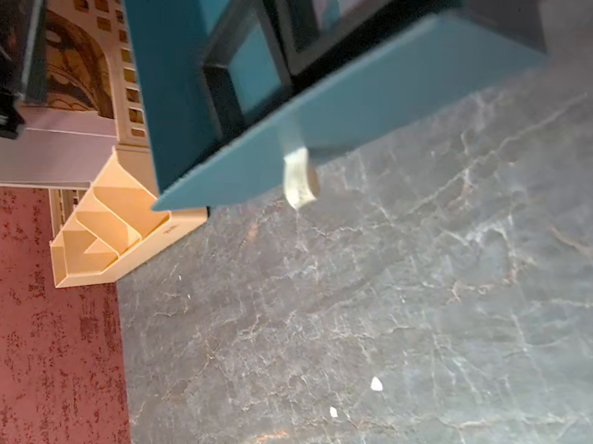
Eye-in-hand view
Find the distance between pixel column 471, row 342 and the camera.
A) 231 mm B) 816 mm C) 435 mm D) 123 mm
A
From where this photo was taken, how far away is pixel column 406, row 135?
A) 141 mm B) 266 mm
B
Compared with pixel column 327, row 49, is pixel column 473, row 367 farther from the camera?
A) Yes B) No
A
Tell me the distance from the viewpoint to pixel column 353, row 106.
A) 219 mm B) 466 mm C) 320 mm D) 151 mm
D
